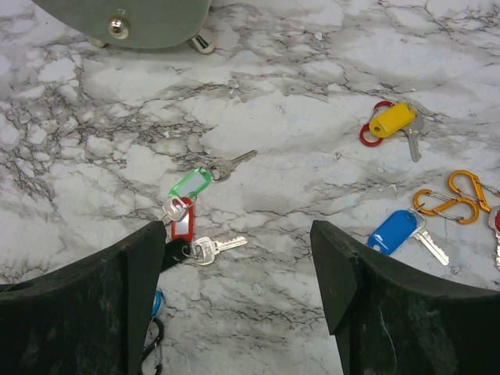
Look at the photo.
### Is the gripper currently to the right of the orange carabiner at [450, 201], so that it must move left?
no

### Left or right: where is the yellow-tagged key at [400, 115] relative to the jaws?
right

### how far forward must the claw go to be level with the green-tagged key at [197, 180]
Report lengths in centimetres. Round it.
Still 13 cm.

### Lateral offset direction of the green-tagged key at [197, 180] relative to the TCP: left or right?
Should be left.

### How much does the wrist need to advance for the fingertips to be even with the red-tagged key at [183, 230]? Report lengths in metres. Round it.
Approx. 0.08 m.

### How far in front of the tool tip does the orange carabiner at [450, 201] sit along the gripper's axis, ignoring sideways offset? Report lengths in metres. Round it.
About 0.07 m.

